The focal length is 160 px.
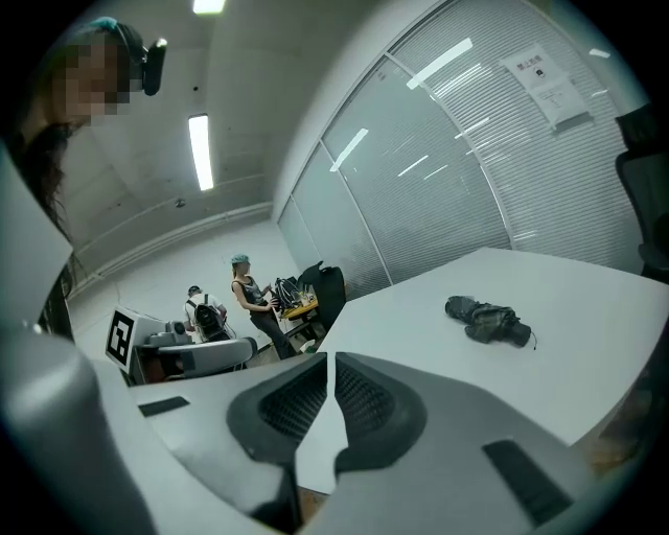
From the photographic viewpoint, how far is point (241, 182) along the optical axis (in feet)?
7.637

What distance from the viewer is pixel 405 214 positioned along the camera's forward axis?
3.785ft

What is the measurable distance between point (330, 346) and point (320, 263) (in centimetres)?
70.7

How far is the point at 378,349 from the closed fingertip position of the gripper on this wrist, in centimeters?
41.4

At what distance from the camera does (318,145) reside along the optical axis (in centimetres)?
146.4

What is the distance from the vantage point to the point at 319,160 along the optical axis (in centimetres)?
155.1

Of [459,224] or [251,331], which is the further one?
[251,331]

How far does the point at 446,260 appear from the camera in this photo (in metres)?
1.034

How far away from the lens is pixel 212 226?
2.204 meters

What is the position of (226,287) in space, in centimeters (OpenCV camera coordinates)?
(-188.6, 33.1, 240.2)

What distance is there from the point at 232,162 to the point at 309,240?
190.7cm

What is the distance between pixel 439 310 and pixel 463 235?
2.449 feet

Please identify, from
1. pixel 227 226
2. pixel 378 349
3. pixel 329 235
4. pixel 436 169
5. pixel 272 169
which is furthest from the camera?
pixel 227 226

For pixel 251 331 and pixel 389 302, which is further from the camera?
pixel 251 331

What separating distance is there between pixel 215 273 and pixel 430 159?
3.226 m

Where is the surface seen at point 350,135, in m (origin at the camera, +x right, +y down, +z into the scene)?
(0.134, -1.198, 1.169)

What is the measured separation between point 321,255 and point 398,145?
1630mm

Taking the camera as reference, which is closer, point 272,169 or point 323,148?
point 323,148

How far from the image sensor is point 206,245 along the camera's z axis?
239.0 centimetres

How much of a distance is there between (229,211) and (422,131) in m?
2.757

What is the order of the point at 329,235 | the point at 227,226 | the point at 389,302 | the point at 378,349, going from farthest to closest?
the point at 227,226 > the point at 329,235 > the point at 389,302 > the point at 378,349

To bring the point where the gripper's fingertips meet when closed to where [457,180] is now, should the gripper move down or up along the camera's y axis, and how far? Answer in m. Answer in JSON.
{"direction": "up", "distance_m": 0.608}

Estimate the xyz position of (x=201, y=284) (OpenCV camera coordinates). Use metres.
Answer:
(-2.310, 0.276, 2.231)

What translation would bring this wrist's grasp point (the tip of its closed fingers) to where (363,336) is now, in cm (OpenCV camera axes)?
(10.9, 20.1, 45.0)

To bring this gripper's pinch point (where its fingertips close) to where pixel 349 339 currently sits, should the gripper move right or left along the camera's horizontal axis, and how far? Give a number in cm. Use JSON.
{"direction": "right", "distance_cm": 6.1}

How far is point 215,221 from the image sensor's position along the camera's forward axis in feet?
7.102

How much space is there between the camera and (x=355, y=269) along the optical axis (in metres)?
1.829
